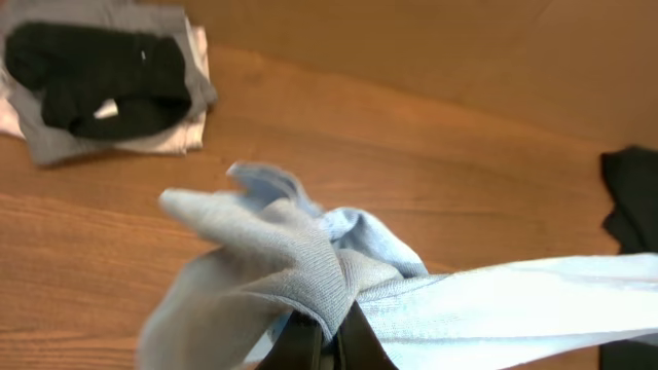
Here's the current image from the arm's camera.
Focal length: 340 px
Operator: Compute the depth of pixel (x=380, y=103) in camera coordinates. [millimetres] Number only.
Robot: 694
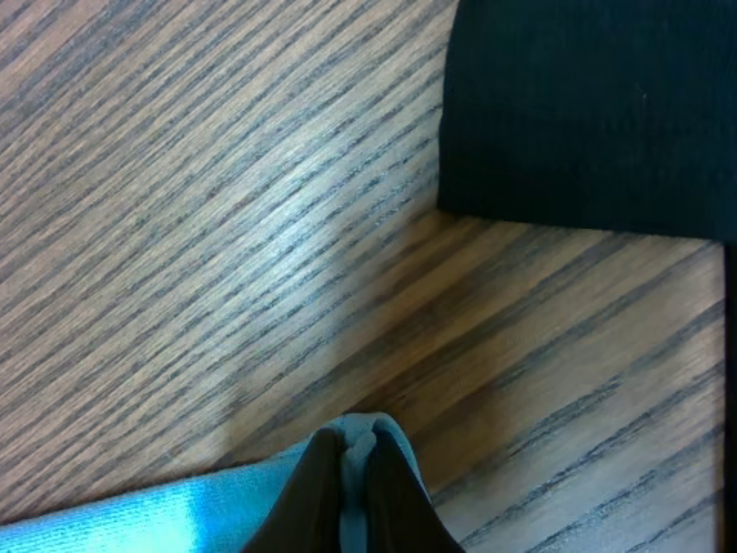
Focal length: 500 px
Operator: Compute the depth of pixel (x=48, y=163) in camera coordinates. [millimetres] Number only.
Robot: 102
